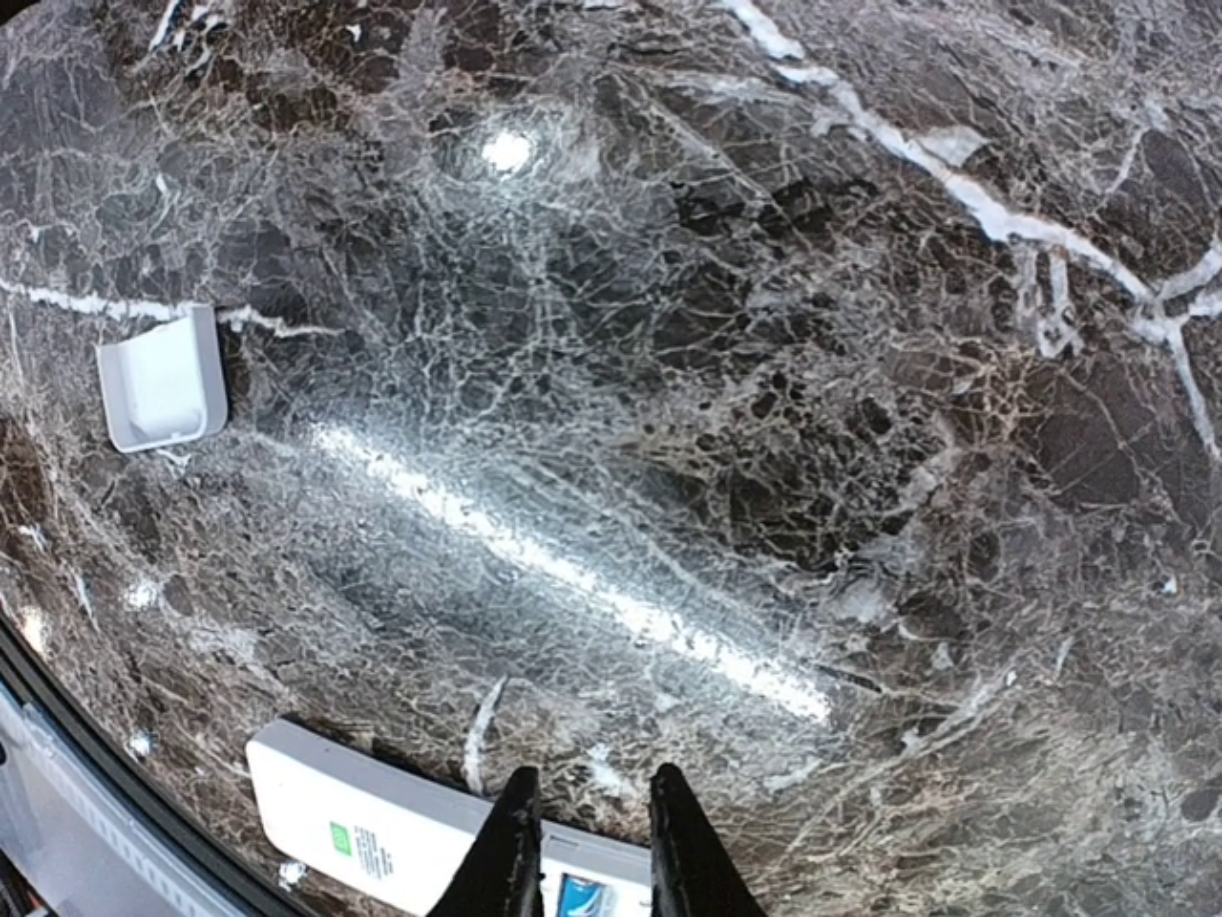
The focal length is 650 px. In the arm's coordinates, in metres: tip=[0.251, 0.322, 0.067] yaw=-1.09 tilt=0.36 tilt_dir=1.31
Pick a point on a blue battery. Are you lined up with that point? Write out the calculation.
Blue battery: at (583, 893)
Where the gripper would land: (660, 640)
Offset right in the picture ≈ -0.016 m
Offset up in the picture ≈ -0.078 m
Picture right, in the arm's axes = (cos(yaw), sin(yaw)) = (cos(-1.09), sin(-1.09)) = (0.462, -0.887)
Picture up, in the arm's axes = (-sin(yaw), cos(yaw)) = (0.887, 0.462)
Move = offset right × picture right + offset up × picture up = -0.016 × (0.462, -0.887) + (-0.078) × (0.887, 0.462) = (-0.077, -0.022) m
Goal = tip + move = (0.251, 0.322) + (-0.077, -0.022) = (0.174, 0.300) m
Distance to move = √((-0.077)² + (-0.022)²) = 0.080 m
Lined up (within 0.02 m)? 0.080 ≥ 0.02, so no
